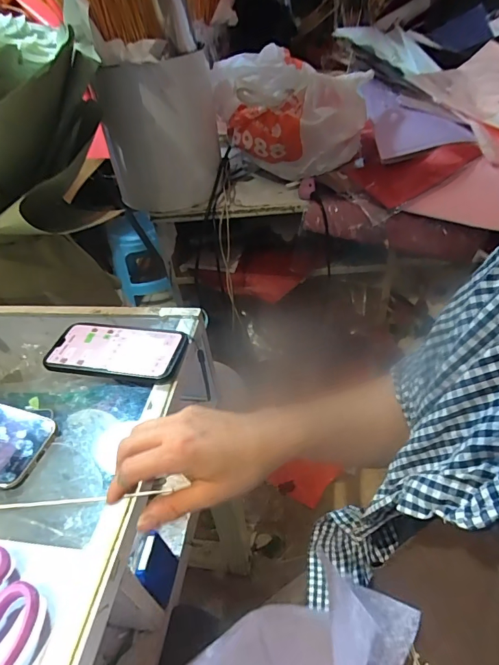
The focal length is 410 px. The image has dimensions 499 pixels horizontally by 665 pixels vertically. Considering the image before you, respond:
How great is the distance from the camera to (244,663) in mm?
310

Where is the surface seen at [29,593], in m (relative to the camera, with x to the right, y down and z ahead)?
(-0.155, 0.184, 0.285)

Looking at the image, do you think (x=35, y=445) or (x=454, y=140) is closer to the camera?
(x=35, y=445)

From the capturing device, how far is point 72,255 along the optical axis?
2.489 feet

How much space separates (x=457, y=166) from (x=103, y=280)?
0.73 m

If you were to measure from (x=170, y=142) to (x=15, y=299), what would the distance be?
43.4cm

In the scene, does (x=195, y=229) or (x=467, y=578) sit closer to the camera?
(x=467, y=578)

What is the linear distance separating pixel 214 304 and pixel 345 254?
1.093 feet

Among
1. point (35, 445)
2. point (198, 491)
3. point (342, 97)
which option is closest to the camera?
point (198, 491)

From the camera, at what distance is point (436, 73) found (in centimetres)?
97.1

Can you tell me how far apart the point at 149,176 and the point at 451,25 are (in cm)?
90.3

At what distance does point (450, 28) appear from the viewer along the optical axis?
41.97 inches

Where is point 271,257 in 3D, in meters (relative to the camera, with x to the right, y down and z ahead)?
(0.051, -0.172, 0.931)

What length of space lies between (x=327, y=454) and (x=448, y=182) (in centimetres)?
64.1

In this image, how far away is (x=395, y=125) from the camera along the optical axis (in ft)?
2.73

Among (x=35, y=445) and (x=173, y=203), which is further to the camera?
(x=173, y=203)

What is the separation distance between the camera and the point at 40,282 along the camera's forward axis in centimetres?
71.0

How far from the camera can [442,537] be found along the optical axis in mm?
234

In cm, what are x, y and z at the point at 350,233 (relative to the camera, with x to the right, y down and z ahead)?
(20.0, -19.6, 80.1)

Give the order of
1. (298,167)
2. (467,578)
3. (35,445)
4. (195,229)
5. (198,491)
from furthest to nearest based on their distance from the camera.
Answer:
(195,229) > (298,167) > (35,445) > (198,491) > (467,578)

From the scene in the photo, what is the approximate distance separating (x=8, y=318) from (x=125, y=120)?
0.43 m

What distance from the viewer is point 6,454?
37.6cm

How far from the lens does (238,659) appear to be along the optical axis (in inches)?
12.52
